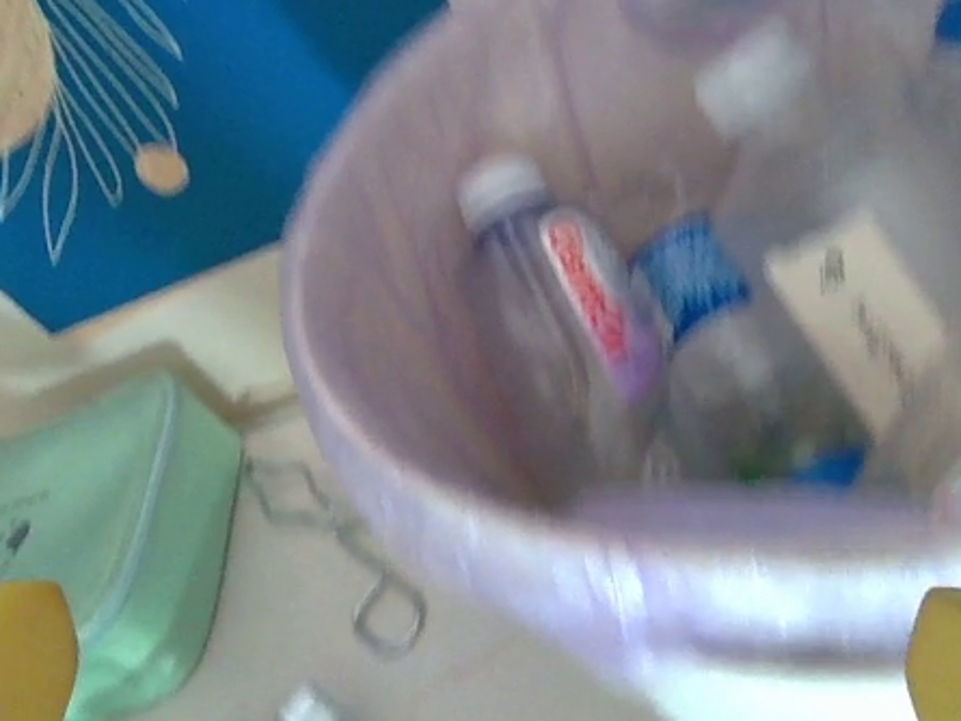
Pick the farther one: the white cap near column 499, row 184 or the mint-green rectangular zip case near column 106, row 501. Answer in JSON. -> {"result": "mint-green rectangular zip case"}
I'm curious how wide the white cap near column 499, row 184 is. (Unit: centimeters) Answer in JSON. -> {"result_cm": 3.0}
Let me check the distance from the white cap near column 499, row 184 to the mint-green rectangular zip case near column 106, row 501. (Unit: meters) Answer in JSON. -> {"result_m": 0.406}
